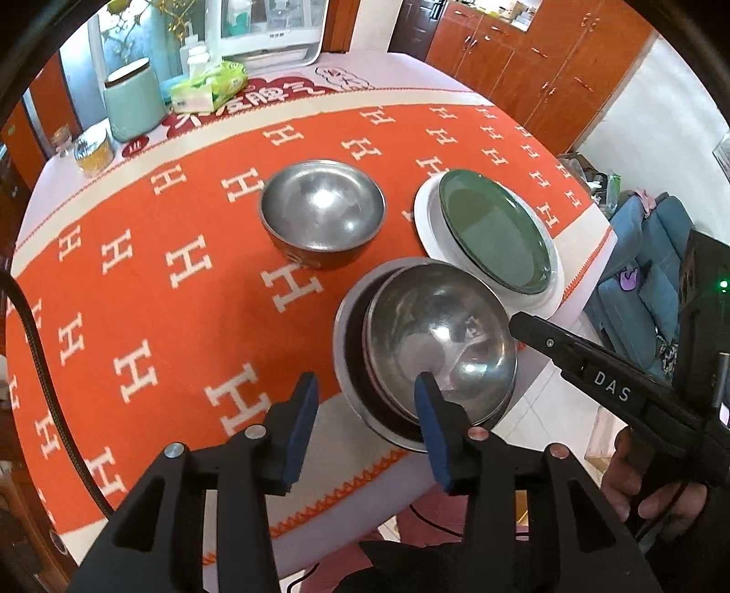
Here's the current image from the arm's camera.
What depth would a depth sensor at the camera report for the top bowl at <437, 337> (millimeters)? If it isn't there, say "missing". -> 198 millimeters
What is the distance between the camera and the single steel bowl (millimeters)? If it isn't there, say "missing". -> 252 millimeters
What depth does the camera see the orange cloth at <182, 273> at (millimeters)? If it isn't there, say "missing". -> 232 millimeters
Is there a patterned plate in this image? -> no
